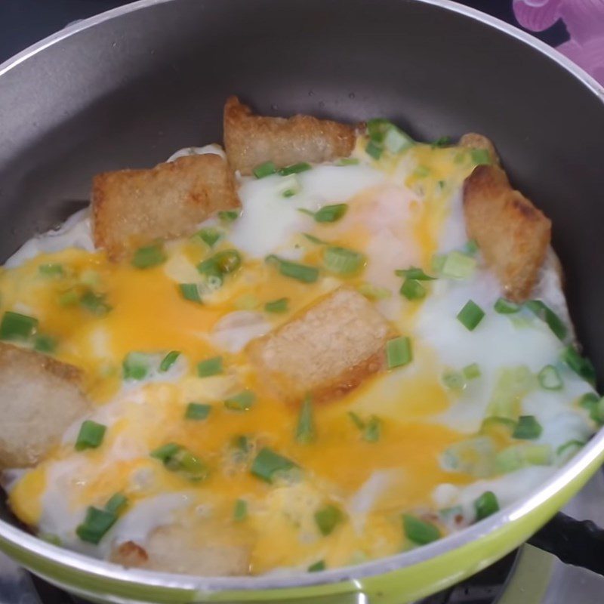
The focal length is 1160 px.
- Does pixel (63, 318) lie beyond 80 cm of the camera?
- No.
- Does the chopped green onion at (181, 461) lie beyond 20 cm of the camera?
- Yes.
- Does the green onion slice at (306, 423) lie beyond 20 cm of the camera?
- Yes.
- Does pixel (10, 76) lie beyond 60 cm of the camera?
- No.
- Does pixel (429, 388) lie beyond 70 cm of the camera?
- No.
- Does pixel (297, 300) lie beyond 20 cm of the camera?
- Yes.
